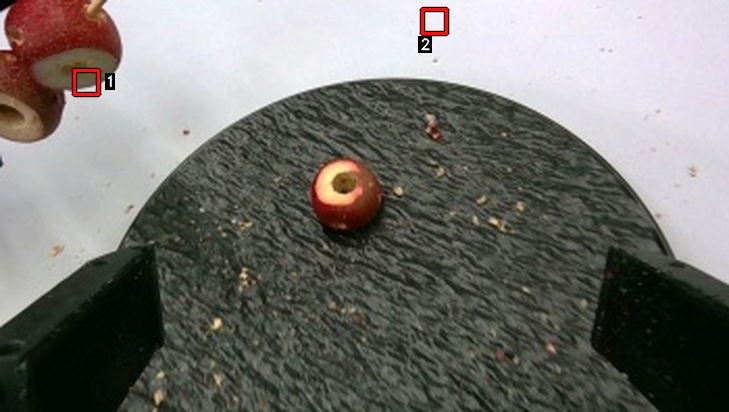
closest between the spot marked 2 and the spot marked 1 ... spot marked 1
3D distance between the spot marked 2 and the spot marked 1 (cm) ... 19.4
